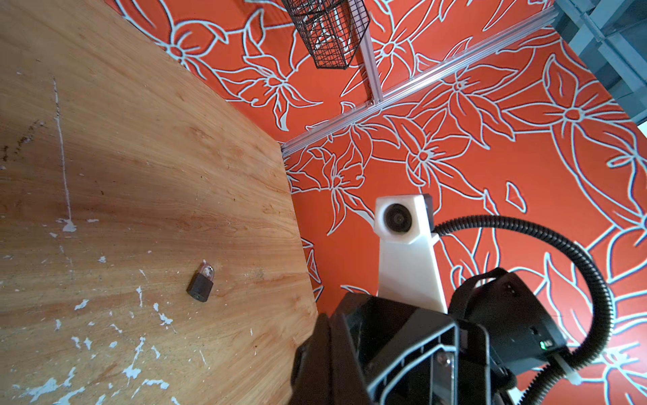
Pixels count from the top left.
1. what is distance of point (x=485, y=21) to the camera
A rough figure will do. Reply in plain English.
Around 651 millimetres.
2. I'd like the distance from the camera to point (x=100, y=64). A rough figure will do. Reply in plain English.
Roughly 328 millimetres from the viewpoint.
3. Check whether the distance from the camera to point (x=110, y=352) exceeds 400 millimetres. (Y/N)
N
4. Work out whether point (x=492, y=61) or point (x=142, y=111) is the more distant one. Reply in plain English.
That would be point (x=492, y=61).
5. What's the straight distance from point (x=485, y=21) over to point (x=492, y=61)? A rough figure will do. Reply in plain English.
That's roughly 119 millimetres.
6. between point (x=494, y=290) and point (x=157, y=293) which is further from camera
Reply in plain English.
Point (x=157, y=293) is farther.
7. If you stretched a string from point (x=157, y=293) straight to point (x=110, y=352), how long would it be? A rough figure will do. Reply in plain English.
Roughly 69 millimetres.
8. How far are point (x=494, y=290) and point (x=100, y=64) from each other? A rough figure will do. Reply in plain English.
Around 554 millimetres.
